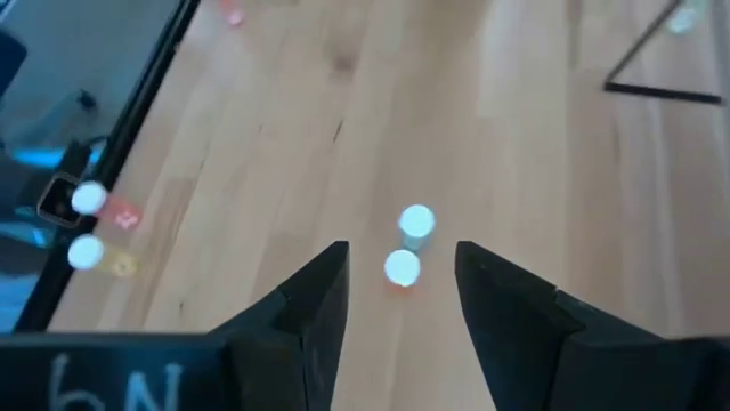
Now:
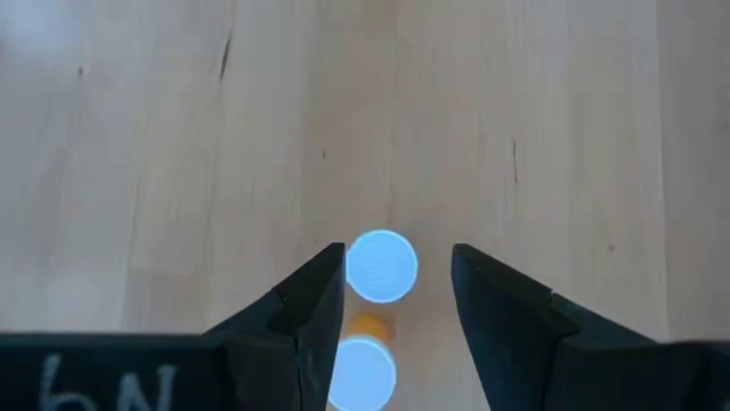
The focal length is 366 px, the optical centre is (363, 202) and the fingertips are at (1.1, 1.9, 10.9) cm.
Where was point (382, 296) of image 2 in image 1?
[416, 232]
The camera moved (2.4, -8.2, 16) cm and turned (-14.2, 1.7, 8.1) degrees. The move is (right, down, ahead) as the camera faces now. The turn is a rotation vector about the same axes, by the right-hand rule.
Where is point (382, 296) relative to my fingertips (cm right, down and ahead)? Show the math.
Same point in image 1: (416, 232)
Lens distortion: small
Corrected for the turn = (416, 232) rotated by (14.2, -1.7, -8.1) degrees = (403, 134)
Shift in y = 134 − 296 = -162 px
Pixels from centre = 134 − 202 = -68 px
Depth = (focal length × move down − pixels from centre × move ahead) ÷ shift = (366 × (-8.2) − (-68) × 16) ÷ (-162) = (-3001.2 − (-1088)) ÷ (-162) = -1913.2 ÷ (-162) = 11.8 cm
Right of the camera = (x − centre x) × depth ÷ focal length = (382 − 363) × 11.8 ÷ 366 = 0.6 cm
Down from the camera = (y − centre y) × depth ÷ focal length = (296 − 202) × 11.8 ÷ 366 = 3.0 cm
From the fingertips = (right, down, depth) − fingertips = (0.6, 3.0, 11.8) − (1.1, 1.9, 10.9) = (-0.5, 1.1, 0.9) cm
Between the fingers? maybe
